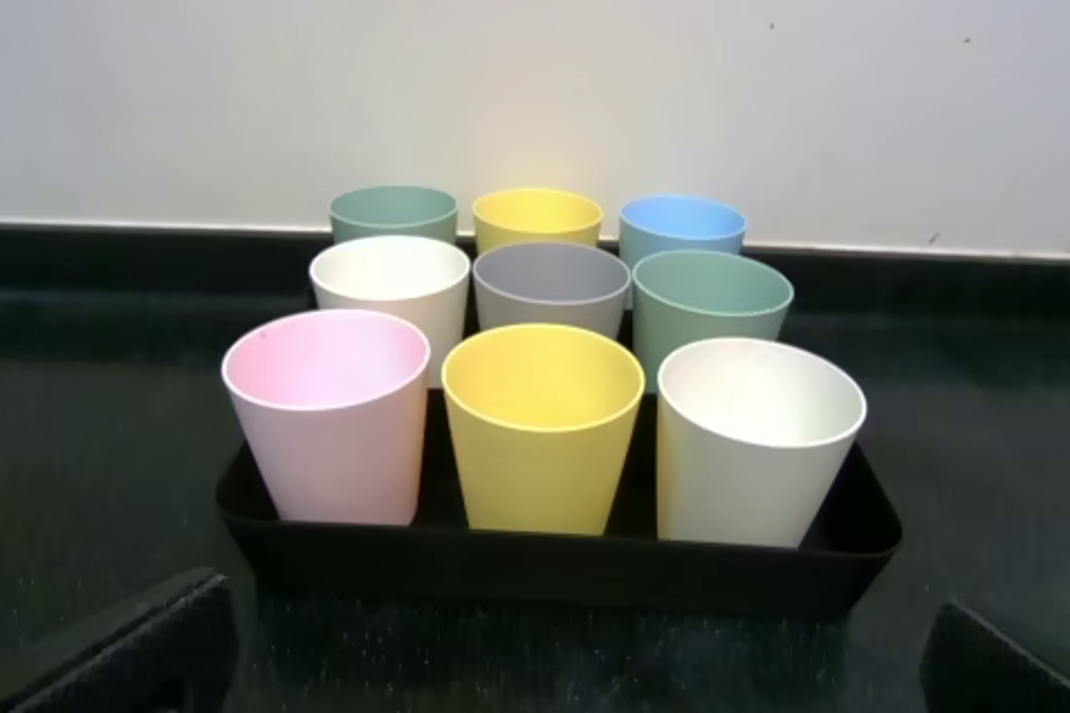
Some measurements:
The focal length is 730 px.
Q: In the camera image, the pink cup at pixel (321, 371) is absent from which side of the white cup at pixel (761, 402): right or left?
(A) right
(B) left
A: A
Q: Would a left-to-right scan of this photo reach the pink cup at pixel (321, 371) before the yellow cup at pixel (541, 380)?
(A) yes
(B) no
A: A
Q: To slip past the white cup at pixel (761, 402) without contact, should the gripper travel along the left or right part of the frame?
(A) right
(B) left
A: B
